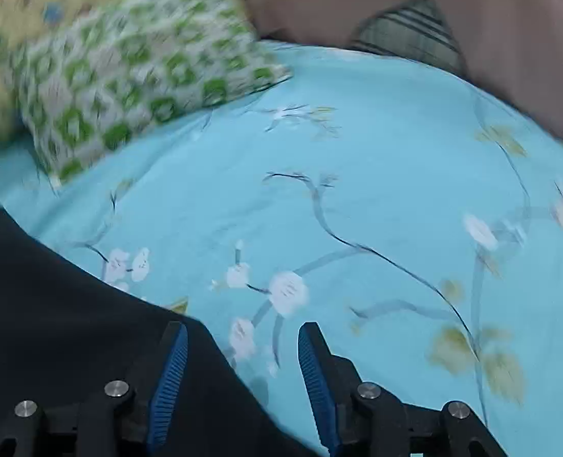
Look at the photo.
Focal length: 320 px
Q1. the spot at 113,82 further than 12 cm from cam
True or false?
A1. True

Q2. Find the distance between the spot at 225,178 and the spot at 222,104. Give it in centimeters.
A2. Around 16.1 cm, point to point.

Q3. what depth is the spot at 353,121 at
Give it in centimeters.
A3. About 33.4 cm from the camera.

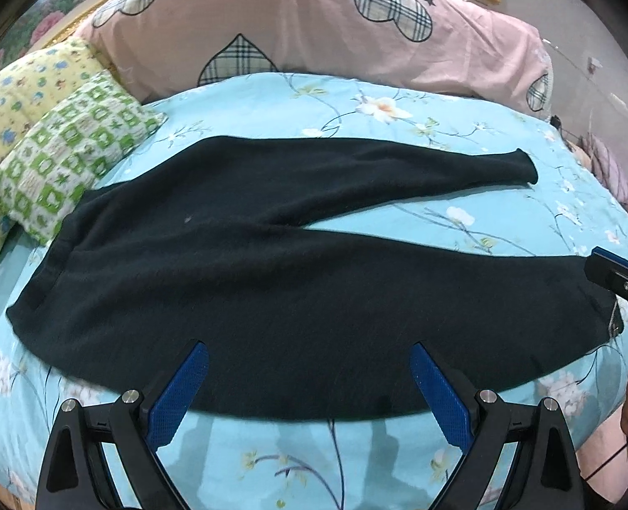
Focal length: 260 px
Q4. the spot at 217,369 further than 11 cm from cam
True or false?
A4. True

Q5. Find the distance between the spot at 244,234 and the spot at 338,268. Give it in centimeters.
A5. Around 8.3 cm, point to point.

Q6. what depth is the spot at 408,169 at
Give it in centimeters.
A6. About 26.8 cm from the camera.

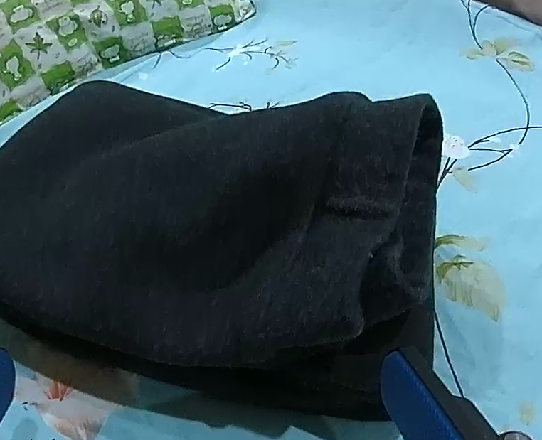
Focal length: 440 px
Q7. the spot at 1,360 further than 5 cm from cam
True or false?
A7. True

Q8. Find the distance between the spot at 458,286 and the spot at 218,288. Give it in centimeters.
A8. Around 12.6 cm, point to point.

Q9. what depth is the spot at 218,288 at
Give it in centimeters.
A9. About 15.8 cm from the camera.

